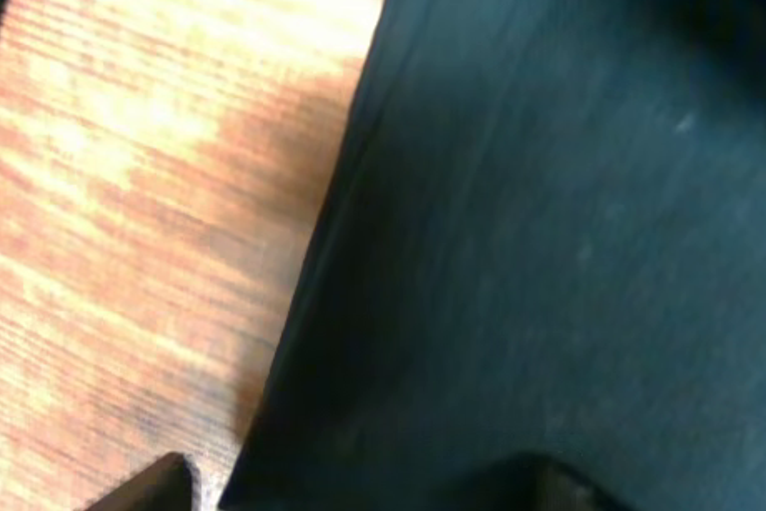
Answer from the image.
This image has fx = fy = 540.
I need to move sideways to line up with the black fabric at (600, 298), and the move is 4 centimetres to the right.
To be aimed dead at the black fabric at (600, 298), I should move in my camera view up.
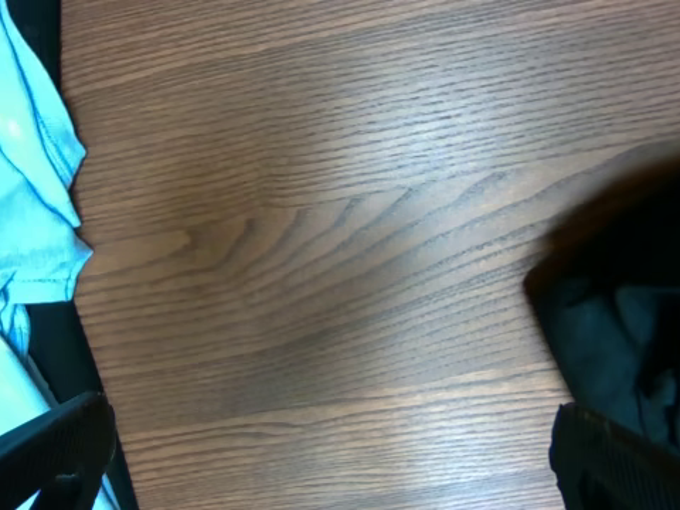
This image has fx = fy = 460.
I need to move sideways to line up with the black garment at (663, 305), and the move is 19 centimetres to the right.
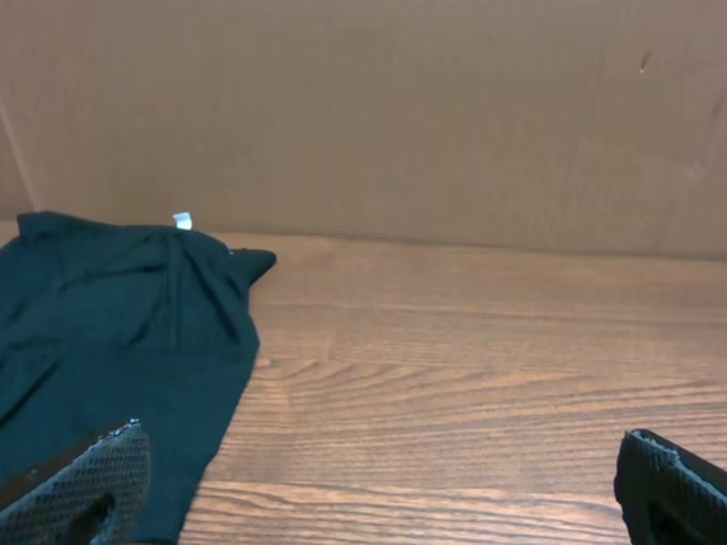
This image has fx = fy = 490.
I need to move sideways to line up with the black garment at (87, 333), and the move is 22 centimetres to the left.
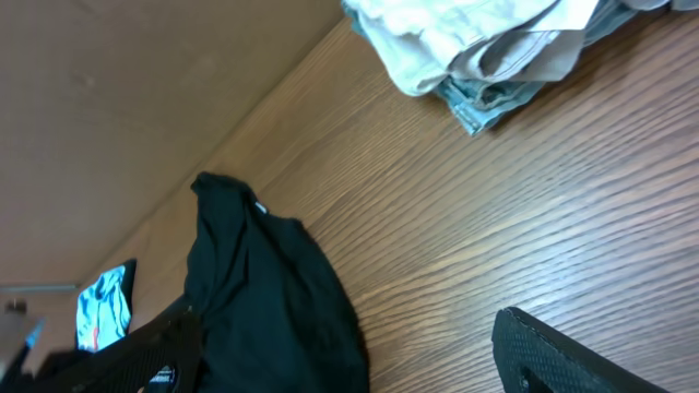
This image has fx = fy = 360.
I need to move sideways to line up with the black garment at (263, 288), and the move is 11 centimetres to the left.
